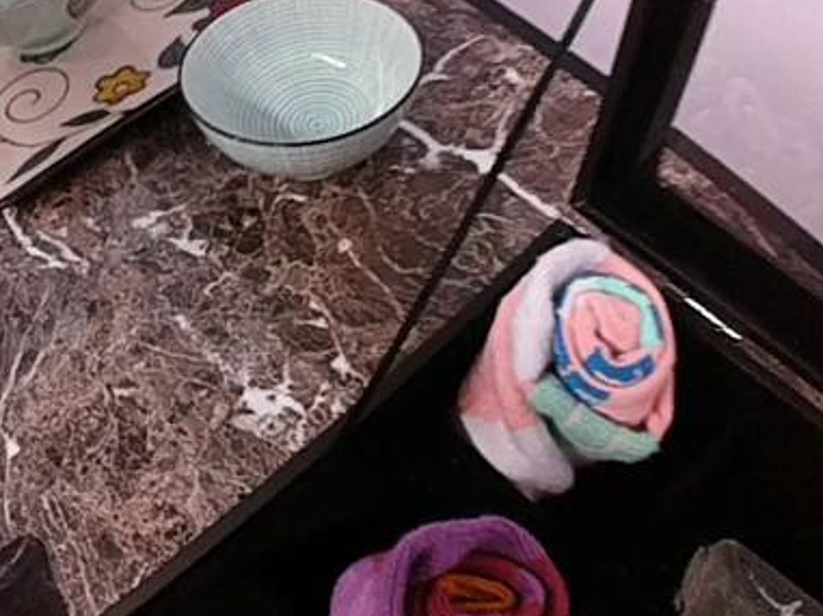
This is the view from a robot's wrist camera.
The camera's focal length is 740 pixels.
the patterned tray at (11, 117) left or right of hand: left
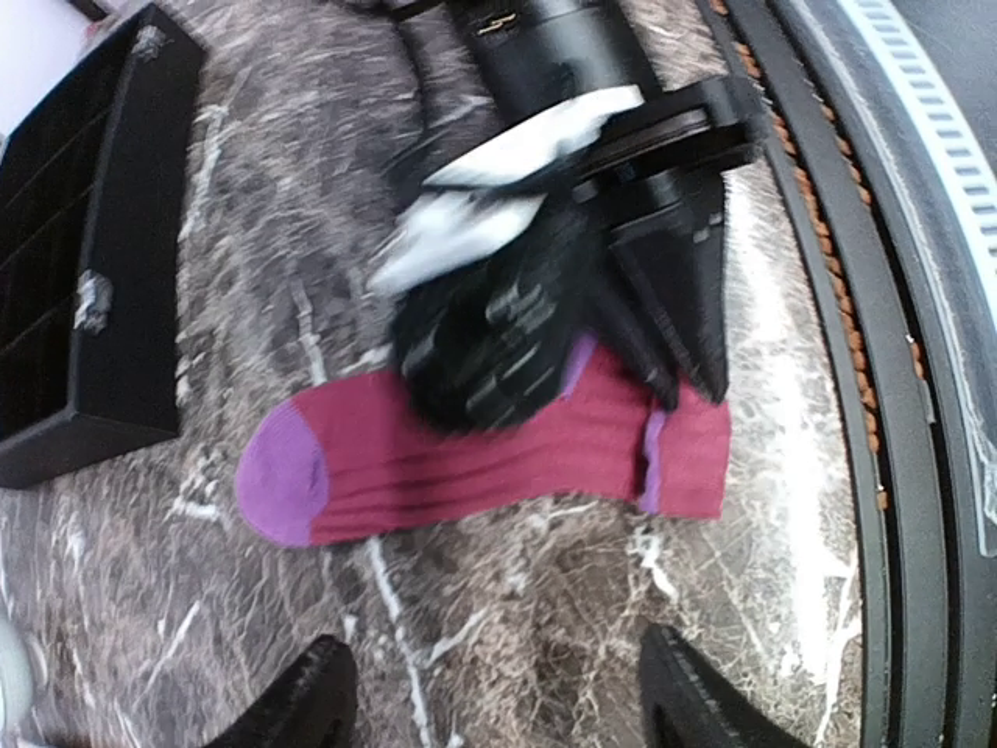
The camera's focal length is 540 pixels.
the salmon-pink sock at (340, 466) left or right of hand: left
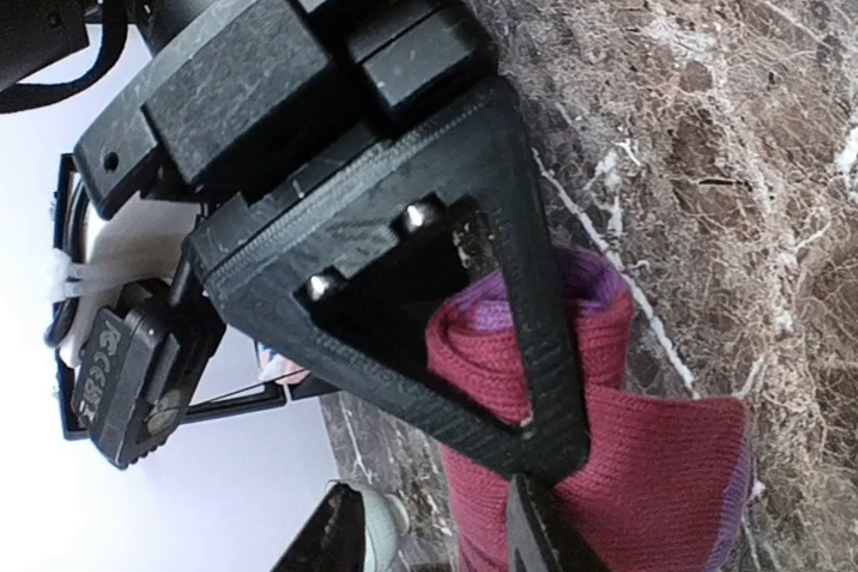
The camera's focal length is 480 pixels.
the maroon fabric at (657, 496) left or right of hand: right
